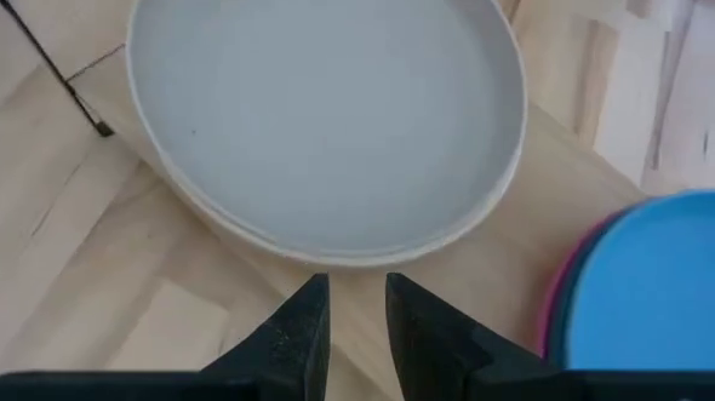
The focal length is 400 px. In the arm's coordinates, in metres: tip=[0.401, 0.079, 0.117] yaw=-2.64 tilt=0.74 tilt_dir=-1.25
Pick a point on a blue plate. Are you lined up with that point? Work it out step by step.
Blue plate: at (650, 285)
Going straight down, the gripper lands at: (311, 329)
Offset right in the picture ≈ 0.157 m
Offset up in the picture ≈ 0.016 m
Picture right, in the arm's axes = (cos(yaw), sin(yaw)) = (cos(-2.64), sin(-2.64)) = (-0.877, -0.481)
Picture up, in the arm's axes = (-sin(yaw), cos(yaw)) = (0.481, -0.877)
Move = offset right · picture right + offset up · picture up = 0.157 · (-0.877, -0.481) + 0.016 · (0.481, -0.877) = (-0.130, -0.090) m
New position = tip + move = (0.401, 0.079) + (-0.130, -0.090) = (0.271, -0.011) m
Length of the move = √((-0.130)² + (-0.090)²) = 0.158 m
Lined up (within 0.02 m)? 0.158 ≥ 0.02, so no
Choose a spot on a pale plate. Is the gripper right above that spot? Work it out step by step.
Pale plate: at (327, 121)
Going straight down, the gripper lands at: (311, 329)
Offset right in the picture ≈ 0.000 m
Offset up in the picture ≈ 0.095 m
Picture right, in the arm's axes = (cos(yaw), sin(yaw)) = (cos(-2.64), sin(-2.64)) = (-0.877, -0.481)
Picture up, in the arm's axes = (-sin(yaw), cos(yaw)) = (0.481, -0.877)
Move = offset right · picture right + offset up · picture up = 0.000 · (-0.877, -0.481) + 0.095 · (0.481, -0.877) = (0.046, -0.083) m
New position = tip + move = (0.401, 0.079) + (0.046, -0.083) = (0.447, -0.004) m
Length of the move = √(0.046² + (-0.083)²) = 0.095 m
Lined up (within 0.02 m)? 0.095 ≥ 0.02, so no
